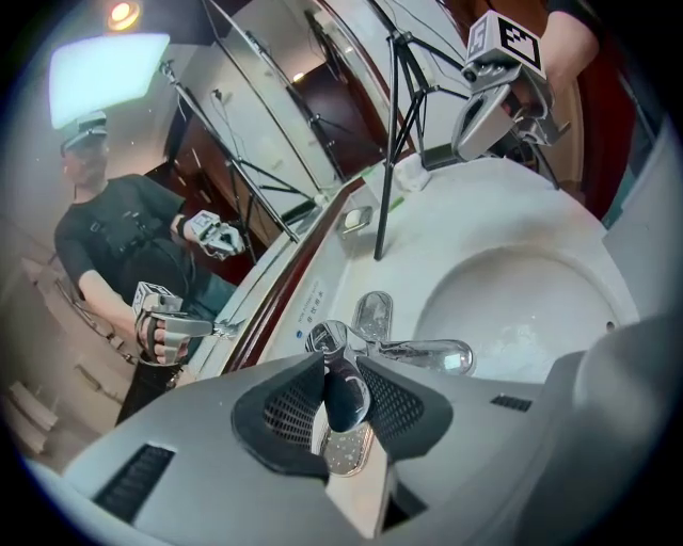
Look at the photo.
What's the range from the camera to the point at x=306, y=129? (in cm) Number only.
59.9
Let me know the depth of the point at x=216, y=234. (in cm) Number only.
42.6
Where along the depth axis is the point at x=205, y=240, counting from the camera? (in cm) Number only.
40.7
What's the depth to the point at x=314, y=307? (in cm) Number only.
27.1
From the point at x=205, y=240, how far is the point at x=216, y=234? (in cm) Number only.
3.9
